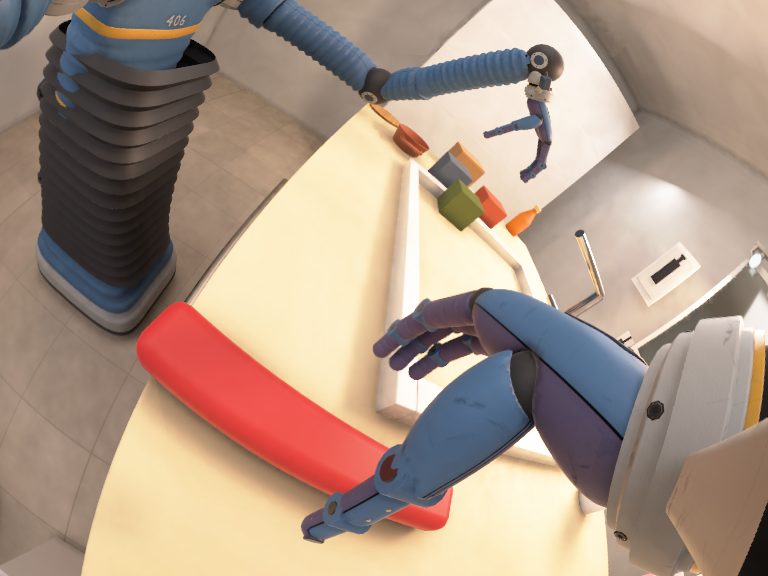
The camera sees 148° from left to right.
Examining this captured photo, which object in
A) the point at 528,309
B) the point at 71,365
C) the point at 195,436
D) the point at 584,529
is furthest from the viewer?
the point at 71,365

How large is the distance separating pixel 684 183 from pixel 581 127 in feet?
3.066

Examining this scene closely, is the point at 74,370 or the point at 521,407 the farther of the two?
the point at 74,370

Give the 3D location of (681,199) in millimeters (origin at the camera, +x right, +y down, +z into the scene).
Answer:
(2128, -633, 1301)

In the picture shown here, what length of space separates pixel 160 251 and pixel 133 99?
0.601 metres

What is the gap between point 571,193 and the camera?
93.06 inches

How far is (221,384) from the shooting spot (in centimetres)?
15.5

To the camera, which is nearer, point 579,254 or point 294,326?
point 294,326

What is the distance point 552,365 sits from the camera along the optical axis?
6.9cm

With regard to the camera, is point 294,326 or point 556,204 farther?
point 556,204

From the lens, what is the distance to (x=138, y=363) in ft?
2.526

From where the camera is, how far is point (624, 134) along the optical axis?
1.630 metres

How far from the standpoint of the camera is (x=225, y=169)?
1562mm

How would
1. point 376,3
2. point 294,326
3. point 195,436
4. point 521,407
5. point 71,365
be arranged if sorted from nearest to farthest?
point 521,407
point 195,436
point 294,326
point 71,365
point 376,3

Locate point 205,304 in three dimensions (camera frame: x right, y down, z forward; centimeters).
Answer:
(-14.3, 1.3, 20.9)

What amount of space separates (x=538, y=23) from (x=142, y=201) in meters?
2.373

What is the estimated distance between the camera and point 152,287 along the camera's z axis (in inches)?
32.64

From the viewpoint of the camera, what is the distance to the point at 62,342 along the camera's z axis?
0.577 m

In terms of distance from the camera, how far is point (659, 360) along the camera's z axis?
47mm

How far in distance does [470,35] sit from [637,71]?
166.9cm

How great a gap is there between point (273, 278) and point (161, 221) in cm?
74.6

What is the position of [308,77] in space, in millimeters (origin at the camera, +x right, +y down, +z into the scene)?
(-702, -1958, 2233)

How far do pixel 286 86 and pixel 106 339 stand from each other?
263.1 cm
